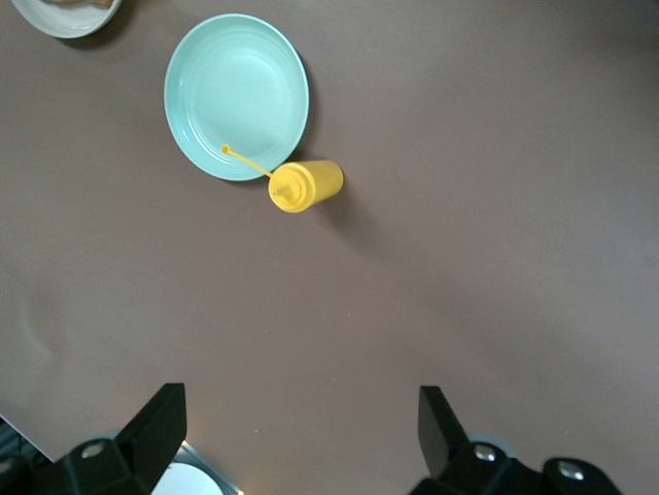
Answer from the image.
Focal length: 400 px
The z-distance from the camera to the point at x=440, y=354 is 53 centimetres.
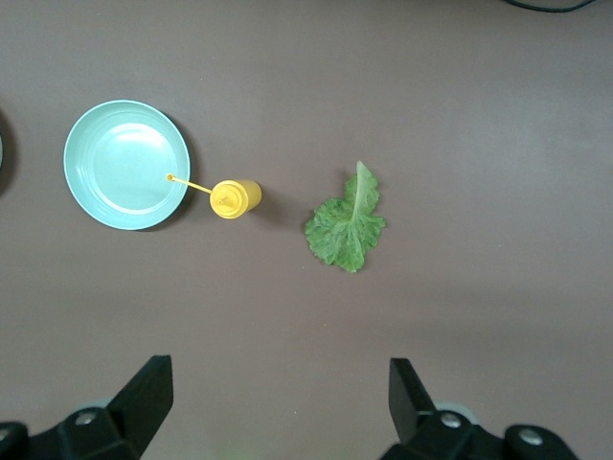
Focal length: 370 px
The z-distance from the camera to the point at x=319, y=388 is 64 centimetres.
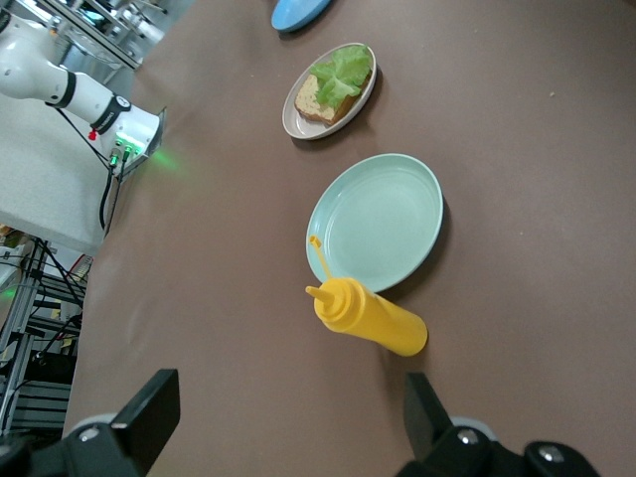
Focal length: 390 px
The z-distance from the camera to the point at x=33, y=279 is 154 centimetres.
